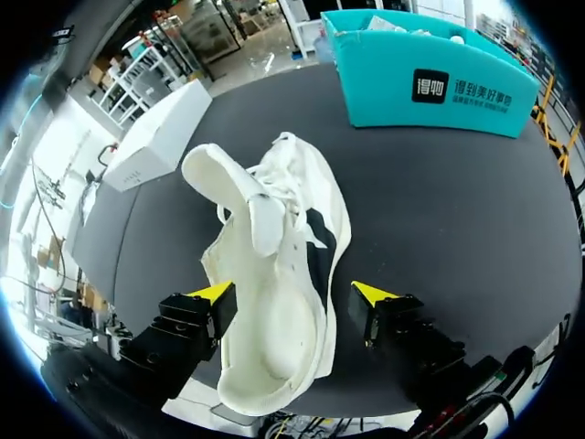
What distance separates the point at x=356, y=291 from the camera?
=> Roughly 0.102 metres
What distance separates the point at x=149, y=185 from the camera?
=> Roughly 0.419 metres
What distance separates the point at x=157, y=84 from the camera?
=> Roughly 2.028 metres
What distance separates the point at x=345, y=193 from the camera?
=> Roughly 0.238 metres
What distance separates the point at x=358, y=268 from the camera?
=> Roughly 0.198 metres
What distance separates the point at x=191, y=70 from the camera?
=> Roughly 2.241 metres
